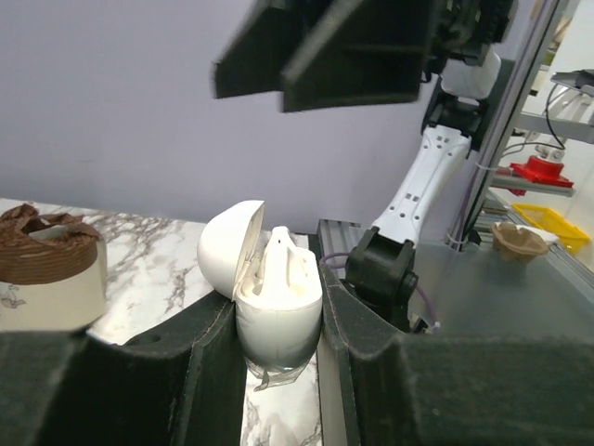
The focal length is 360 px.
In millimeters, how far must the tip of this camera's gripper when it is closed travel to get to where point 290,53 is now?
121

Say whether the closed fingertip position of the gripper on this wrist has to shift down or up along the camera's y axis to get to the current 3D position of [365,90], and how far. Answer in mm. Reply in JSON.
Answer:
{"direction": "up", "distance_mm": 82}

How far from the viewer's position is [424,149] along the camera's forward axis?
0.478 m

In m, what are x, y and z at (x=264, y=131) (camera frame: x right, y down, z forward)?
(-0.067, -0.181, 0.688)

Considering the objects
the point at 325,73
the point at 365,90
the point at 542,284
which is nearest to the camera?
the point at 325,73

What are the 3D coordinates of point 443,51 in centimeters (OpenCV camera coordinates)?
(10.7, -13.1, 26.8)

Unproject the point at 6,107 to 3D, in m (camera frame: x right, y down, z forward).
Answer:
(-0.533, -0.219, 0.656)

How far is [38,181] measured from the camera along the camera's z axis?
28.61 inches

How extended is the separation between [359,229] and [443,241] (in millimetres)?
184

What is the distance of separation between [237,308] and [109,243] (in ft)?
1.966

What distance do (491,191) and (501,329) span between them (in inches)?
27.11

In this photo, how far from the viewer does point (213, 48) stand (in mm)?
616

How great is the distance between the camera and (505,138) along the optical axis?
0.669 m

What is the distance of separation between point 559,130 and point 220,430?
0.881 metres

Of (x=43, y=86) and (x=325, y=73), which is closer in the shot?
(x=325, y=73)

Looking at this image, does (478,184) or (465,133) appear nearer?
(465,133)

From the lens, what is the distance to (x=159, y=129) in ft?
2.236

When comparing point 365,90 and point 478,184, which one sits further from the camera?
point 478,184

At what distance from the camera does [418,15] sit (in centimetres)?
16.6

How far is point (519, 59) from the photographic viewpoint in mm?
597

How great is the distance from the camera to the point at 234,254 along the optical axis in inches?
3.71

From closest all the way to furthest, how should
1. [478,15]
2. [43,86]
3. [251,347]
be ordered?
[251,347] → [478,15] → [43,86]

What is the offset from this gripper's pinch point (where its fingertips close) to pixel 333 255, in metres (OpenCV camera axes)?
(0.070, 0.033, 0.532)

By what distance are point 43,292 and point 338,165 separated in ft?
1.721

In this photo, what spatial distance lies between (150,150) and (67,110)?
0.159 meters

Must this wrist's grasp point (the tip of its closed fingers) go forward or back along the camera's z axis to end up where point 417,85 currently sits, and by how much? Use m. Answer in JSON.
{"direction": "forward", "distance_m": 0.030}

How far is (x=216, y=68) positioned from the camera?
0.163m
